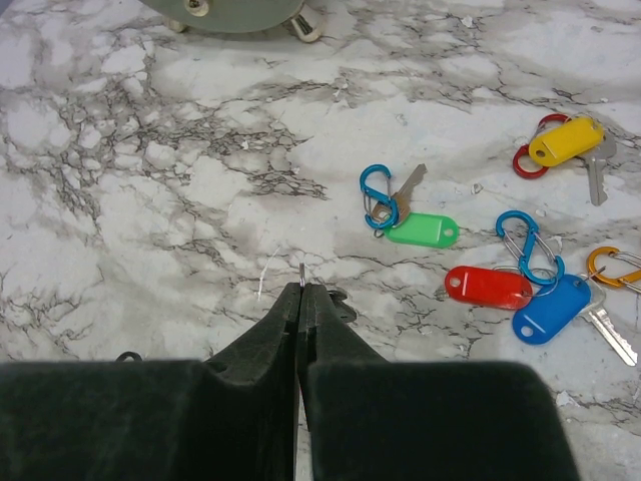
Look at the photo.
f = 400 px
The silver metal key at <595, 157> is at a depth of 25 cm.
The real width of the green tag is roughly 2 cm.
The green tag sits 26 cm from the camera.
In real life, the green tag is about 4 cm long.
